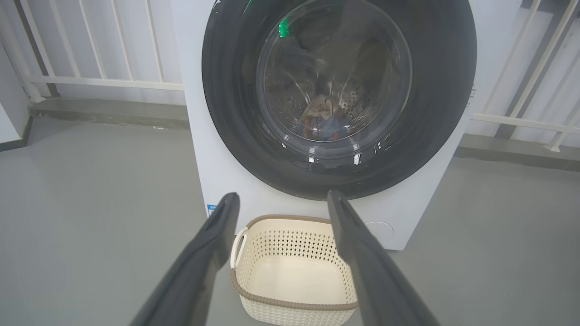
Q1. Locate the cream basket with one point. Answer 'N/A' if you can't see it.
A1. (x=294, y=272)

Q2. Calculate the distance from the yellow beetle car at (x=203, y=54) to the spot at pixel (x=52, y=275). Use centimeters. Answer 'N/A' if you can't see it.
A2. N/A

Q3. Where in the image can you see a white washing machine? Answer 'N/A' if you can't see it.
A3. (x=226, y=181)

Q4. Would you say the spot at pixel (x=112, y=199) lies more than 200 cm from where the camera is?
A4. No

